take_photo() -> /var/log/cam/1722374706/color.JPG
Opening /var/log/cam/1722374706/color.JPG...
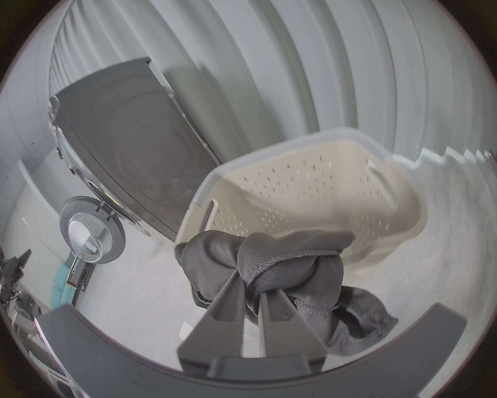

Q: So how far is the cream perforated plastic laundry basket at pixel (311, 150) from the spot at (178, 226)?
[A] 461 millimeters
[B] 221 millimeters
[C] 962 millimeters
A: A
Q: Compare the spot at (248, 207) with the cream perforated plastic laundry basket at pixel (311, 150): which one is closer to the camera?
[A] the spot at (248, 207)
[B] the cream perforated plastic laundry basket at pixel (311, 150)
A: B
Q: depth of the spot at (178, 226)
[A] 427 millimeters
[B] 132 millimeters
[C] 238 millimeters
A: A
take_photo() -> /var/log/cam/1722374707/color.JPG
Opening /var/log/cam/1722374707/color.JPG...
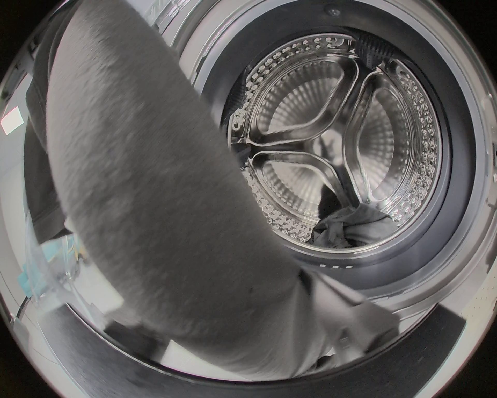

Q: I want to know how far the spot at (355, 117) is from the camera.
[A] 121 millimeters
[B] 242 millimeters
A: B
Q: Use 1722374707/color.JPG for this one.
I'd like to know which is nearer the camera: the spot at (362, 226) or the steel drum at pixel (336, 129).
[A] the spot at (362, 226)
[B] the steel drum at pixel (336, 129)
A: A
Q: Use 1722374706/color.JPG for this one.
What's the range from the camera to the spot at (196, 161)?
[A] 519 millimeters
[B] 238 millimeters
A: A
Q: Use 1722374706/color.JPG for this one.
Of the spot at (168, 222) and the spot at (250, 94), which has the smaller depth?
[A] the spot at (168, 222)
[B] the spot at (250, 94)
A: A
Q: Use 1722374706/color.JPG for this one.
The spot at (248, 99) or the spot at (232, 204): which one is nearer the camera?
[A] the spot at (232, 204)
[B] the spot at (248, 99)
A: A
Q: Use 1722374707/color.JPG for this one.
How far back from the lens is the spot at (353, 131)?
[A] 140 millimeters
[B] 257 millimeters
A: B
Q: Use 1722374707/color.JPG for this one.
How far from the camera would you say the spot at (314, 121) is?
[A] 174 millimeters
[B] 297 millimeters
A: B
